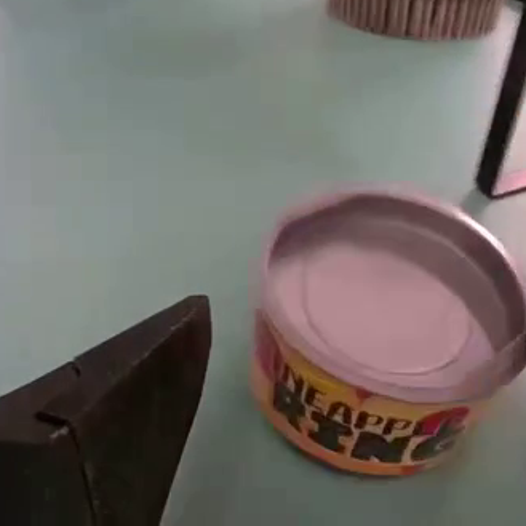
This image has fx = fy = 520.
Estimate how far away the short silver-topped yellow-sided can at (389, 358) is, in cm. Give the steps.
Physical size ≈ 6.5 cm
Opposite edges: (370, 474), (416, 199)
Size in the image = √((416 - 370)² + (474 - 199)²) = 279 px
Depth = focal length × physical size / size in the image = 520 × 6.5 / 279 = 12.1 cm
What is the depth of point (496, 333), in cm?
11.9
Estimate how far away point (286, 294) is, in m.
0.115
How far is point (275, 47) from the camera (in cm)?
33.2
